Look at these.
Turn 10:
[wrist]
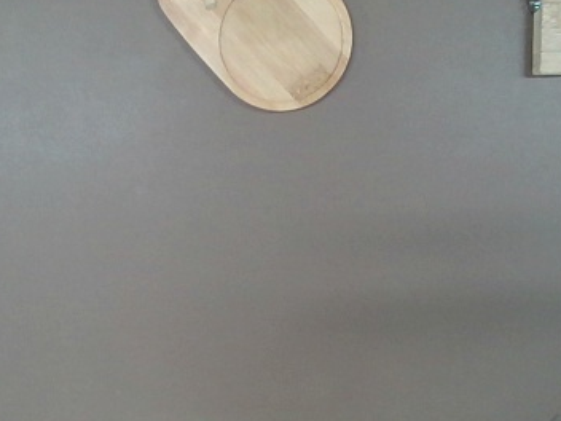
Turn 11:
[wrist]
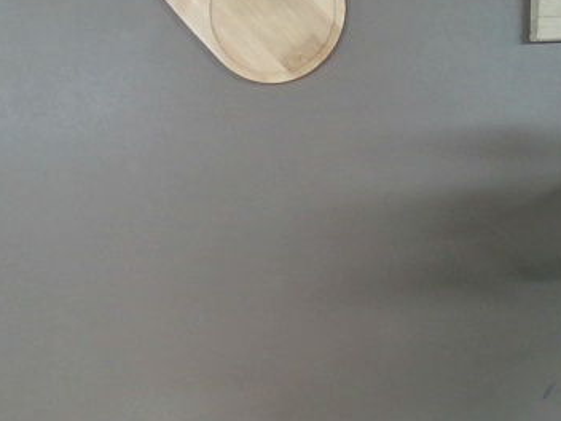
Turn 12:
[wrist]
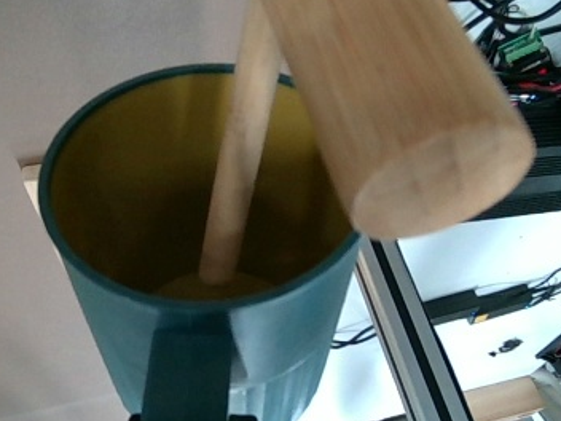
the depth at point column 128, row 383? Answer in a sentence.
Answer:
The camera depth at point column 128, row 383 is 15.8 centimeters.
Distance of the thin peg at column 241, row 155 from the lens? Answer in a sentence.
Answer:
In camera coordinates, the thin peg at column 241, row 155 has a depth of 13.8 centimeters.
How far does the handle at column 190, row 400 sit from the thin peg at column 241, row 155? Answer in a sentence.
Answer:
Measured point to point, the thin peg at column 241, row 155 and the handle at column 190, row 400 are 5.4 centimeters apart.
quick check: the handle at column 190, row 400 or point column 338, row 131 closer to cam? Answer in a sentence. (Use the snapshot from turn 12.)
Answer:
Between point column 338, row 131 and the handle at column 190, row 400, the nearer to the camera turns out to be point column 338, row 131.
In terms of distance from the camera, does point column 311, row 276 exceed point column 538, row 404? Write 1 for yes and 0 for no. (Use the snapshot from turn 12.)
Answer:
0
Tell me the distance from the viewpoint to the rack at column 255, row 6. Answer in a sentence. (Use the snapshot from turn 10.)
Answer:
The rack at column 255, row 6 has a depth from the camera of 60.4 centimeters.
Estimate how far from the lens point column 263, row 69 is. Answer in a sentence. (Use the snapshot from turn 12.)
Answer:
Point column 263, row 69 has a depth from the camera of 12.2 centimeters.
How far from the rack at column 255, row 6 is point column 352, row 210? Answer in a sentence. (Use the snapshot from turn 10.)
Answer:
The distance of point column 352, row 210 from the rack at column 255, row 6 is about 22.2 centimeters.
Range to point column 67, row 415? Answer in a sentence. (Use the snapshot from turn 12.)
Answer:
Point column 67, row 415 has a depth from the camera of 99.9 centimeters.
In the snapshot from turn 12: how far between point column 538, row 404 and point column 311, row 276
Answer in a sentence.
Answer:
The distance of point column 538, row 404 from point column 311, row 276 is about 183.7 centimeters.
